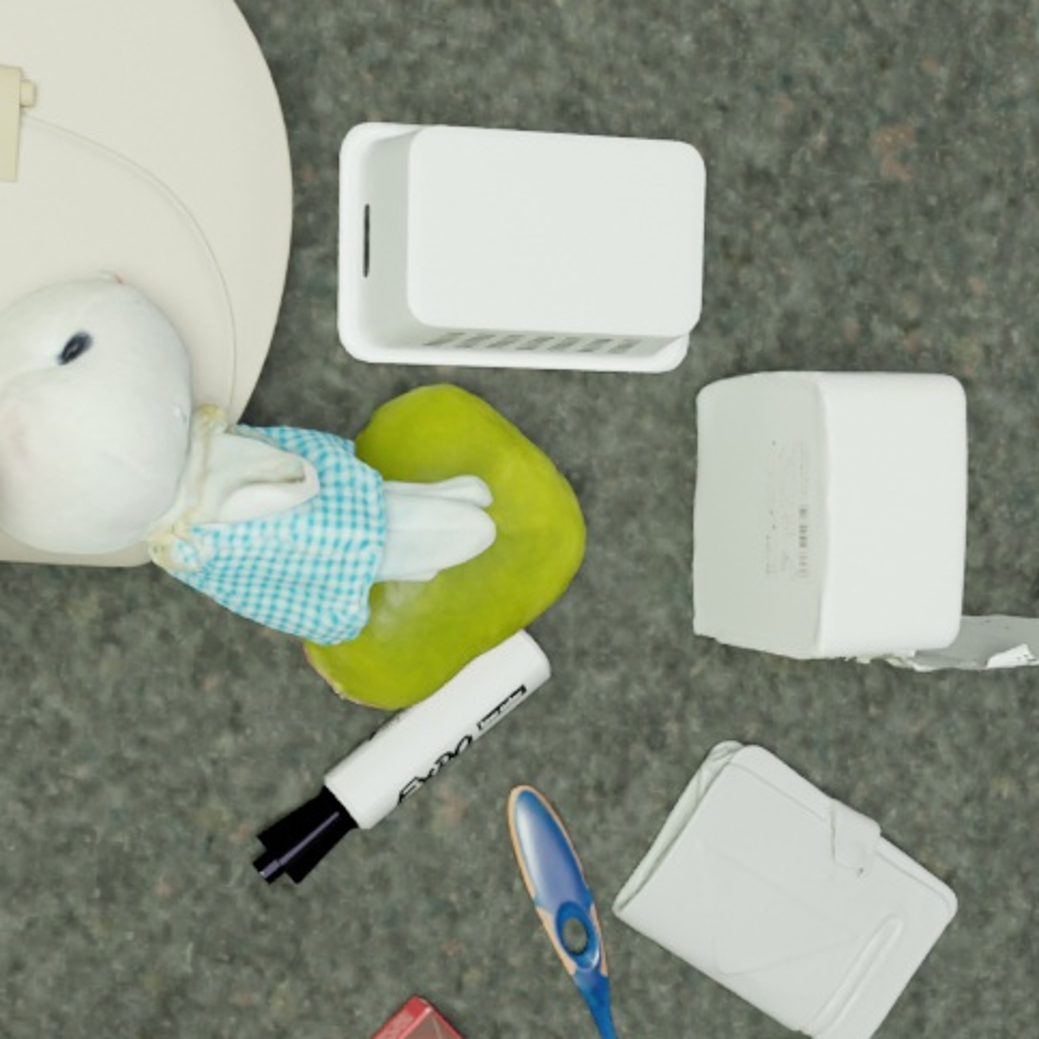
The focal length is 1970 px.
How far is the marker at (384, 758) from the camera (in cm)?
69.5
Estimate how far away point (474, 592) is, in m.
0.651
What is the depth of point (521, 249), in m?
0.649
